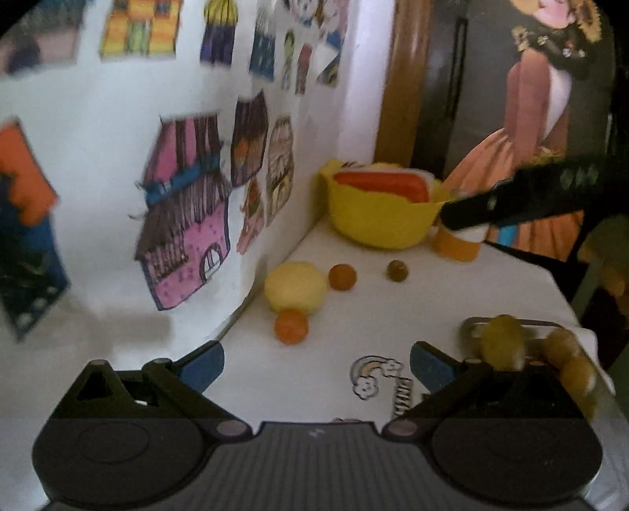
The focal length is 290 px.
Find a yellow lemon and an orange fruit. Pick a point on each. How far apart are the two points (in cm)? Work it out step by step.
Yellow lemon: pixel (296, 292), depth ≈ 26.8 cm
Orange fruit: pixel (291, 326), depth ≈ 25.4 cm
Offset across the image ≈ 3.0 cm
Depth offset = 26.8 − 25.4 = 1.4 cm
Straight-line distance = √(offset across the image² + depth offset²) = √(3.0² + 1.4²) = 3.3 cm
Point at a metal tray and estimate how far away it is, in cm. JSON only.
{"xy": [471, 328], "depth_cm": 29.2}
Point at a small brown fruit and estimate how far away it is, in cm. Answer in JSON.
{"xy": [396, 270], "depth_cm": 36.8}
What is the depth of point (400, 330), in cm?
29.8
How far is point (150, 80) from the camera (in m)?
0.094
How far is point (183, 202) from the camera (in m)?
0.148
